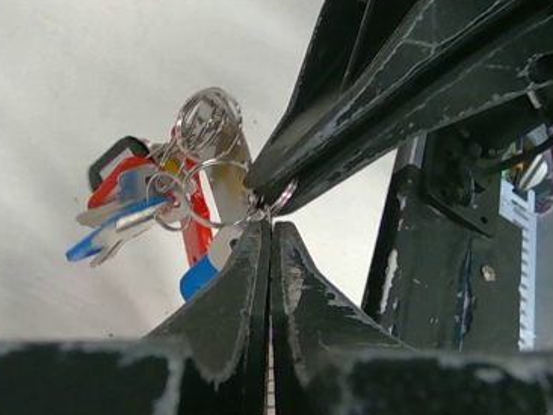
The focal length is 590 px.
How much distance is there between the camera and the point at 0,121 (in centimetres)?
28.7

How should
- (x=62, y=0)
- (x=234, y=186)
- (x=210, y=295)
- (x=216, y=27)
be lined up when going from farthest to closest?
(x=216, y=27), (x=62, y=0), (x=234, y=186), (x=210, y=295)

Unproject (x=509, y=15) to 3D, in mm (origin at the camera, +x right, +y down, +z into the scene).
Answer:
(55, -45, 136)

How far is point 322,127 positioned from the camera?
0.15m

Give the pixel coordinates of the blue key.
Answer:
(109,237)

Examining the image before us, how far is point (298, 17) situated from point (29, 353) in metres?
0.43

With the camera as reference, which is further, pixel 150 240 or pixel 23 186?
pixel 150 240

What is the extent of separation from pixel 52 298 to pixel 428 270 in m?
0.24

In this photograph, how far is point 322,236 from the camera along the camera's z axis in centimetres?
36.3

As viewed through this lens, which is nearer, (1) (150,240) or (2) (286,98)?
(1) (150,240)

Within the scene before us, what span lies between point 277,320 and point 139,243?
0.730ft

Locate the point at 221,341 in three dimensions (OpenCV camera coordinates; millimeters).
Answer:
(-7, 17, 79)

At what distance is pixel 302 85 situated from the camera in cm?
17.3

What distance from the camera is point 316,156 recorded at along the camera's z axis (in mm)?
151

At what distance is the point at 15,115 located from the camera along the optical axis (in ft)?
0.96

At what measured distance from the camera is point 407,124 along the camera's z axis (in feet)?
0.48

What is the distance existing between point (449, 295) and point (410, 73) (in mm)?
280

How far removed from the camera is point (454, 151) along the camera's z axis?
446mm
